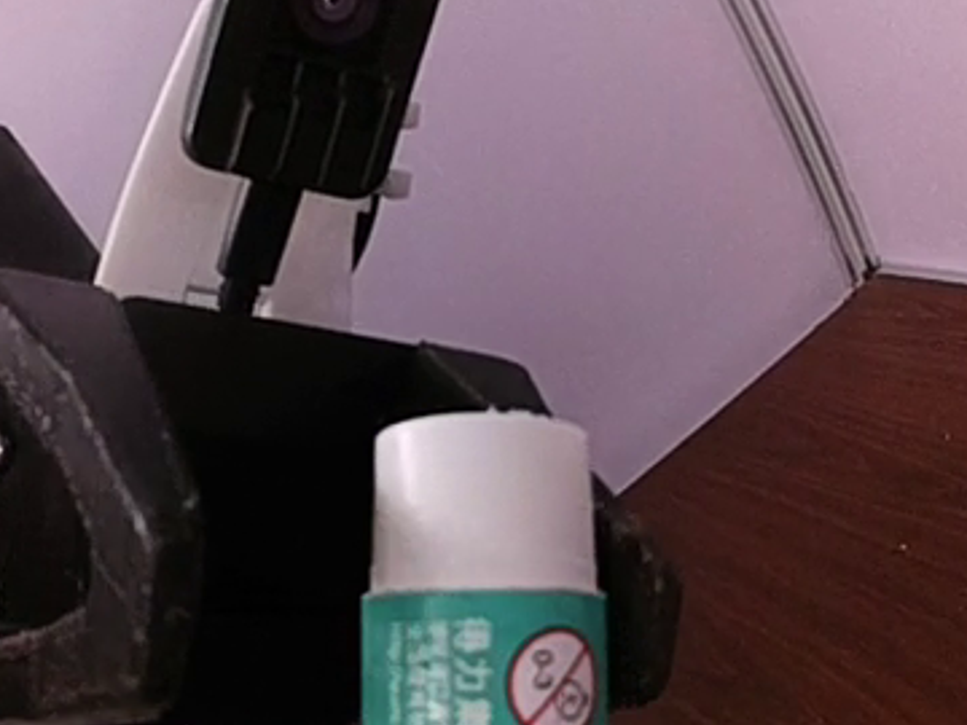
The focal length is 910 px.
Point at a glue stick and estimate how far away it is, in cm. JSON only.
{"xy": [487, 656], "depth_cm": 7.3}
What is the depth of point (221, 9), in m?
0.133
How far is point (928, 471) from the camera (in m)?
0.582
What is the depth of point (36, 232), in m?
0.200
